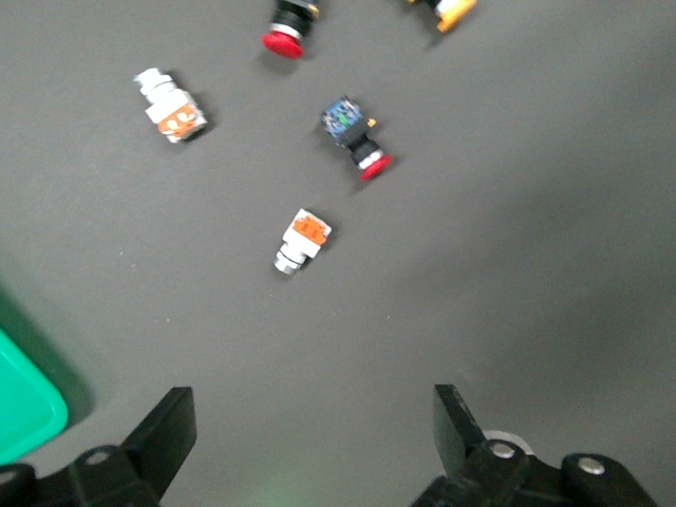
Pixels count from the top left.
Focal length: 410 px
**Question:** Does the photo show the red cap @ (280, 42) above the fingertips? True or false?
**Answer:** true

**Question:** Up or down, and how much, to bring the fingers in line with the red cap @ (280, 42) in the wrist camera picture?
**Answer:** up: 0.237 m

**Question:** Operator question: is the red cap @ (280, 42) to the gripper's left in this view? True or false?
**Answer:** true

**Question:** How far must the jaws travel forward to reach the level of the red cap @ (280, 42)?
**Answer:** 0.222 m

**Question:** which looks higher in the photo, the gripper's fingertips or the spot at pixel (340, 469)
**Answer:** the gripper's fingertips

